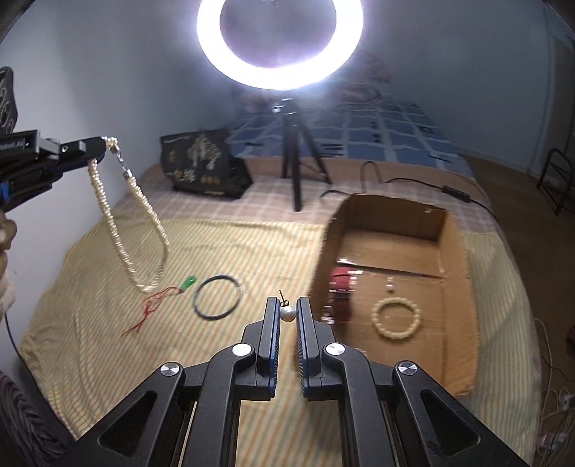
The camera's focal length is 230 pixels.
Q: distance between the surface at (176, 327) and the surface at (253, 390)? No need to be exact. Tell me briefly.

About 26 cm.

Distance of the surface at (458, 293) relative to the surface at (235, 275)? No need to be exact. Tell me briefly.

Around 30 cm.

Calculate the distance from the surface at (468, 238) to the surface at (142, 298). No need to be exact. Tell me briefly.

About 55 cm apart.

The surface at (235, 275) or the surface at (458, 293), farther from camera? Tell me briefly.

Probably the surface at (235, 275).

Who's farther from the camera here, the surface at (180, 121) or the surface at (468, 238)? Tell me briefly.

the surface at (180, 121)

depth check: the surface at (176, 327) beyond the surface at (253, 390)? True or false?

True.

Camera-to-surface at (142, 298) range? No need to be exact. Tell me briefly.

32 cm or so.

